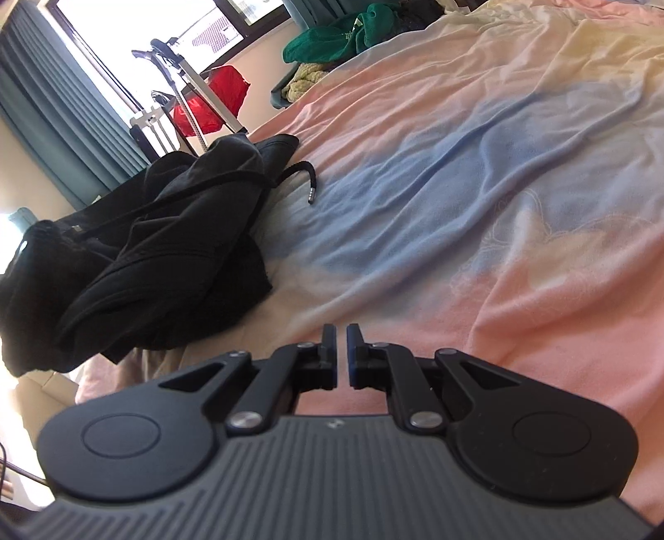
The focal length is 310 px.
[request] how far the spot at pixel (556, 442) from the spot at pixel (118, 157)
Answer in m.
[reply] 2.117 m
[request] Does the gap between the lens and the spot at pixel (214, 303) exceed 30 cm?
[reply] no
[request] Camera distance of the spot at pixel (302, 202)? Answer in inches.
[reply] 13.8 in
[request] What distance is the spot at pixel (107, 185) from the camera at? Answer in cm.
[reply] 157.7 cm
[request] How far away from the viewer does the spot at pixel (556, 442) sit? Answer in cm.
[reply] 4.1 cm
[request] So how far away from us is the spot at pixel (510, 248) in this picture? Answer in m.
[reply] 0.171 m
